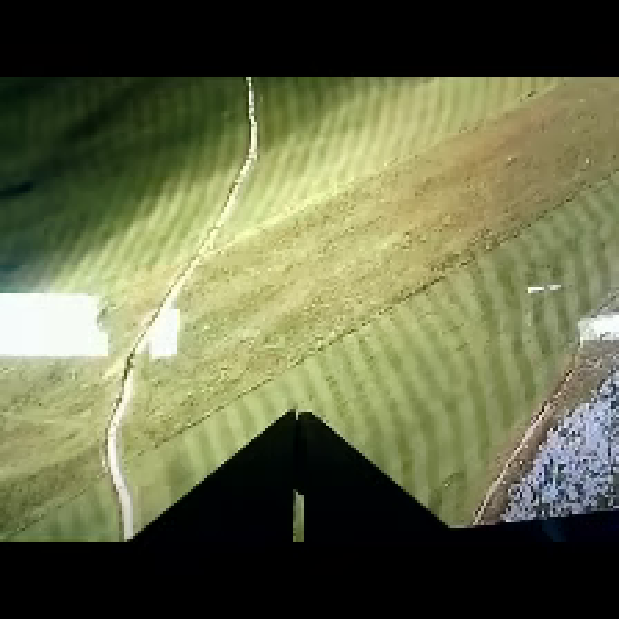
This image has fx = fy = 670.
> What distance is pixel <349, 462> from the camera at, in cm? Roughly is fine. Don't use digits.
fourteen centimetres
